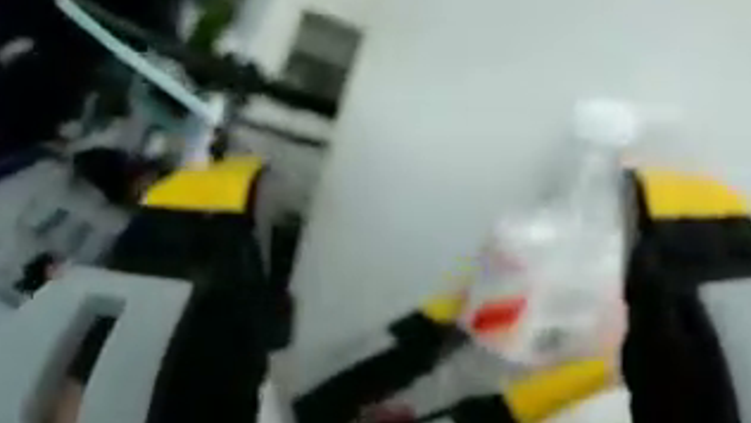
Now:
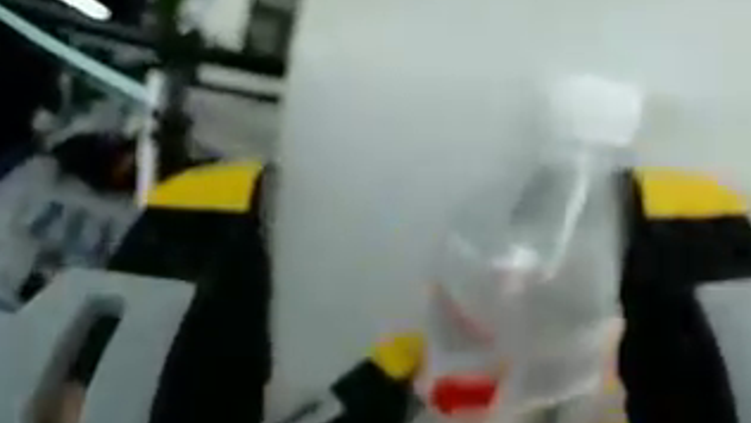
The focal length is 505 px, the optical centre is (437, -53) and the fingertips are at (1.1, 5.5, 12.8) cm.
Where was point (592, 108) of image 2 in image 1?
[600, 127]
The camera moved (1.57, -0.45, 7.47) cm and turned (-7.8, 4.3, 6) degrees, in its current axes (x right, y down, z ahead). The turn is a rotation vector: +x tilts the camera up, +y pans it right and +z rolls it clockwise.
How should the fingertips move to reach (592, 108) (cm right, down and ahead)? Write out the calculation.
In image 1: (600, 127)
Lens distortion: too large to triangulate
Estimated depth ≈ 13.7 cm
Right of the camera ≈ 4.5 cm
Down from the camera ≈ 4.7 cm
From the fingertips = (right, down, depth) − fingertips = (4.5, 4.7, 13.7) − (1.1, 5.5, 12.8) = (3.4, -0.8, 0.9) cm
Is that point where the fingertips would close? maybe
